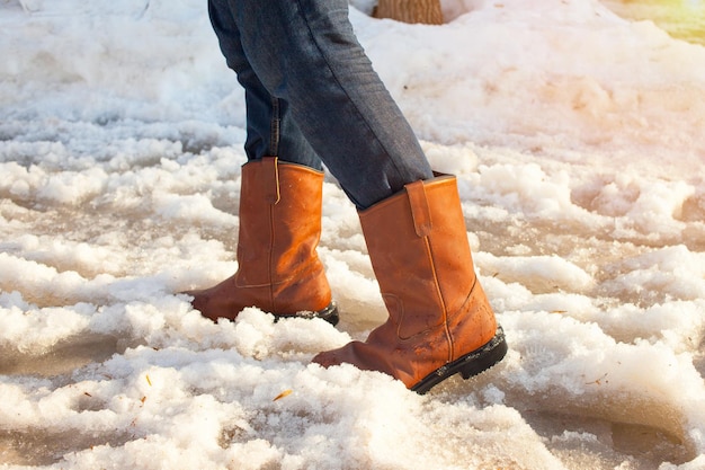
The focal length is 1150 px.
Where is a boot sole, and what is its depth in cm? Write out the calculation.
Location: (467, 363)
Edge pixels: (412, 390), (506, 343)
Size in pixels = sqrt((506 - 412)^2 + (390 - 343)^2) = 105 px
Actual size: about 14.5 cm
Depth = focal length * actual size / size in pixels = 1150 * 14.5 / 105 = 158.8 cm
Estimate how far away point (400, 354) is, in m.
1.560
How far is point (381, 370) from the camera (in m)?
1.568
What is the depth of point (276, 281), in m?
1.760
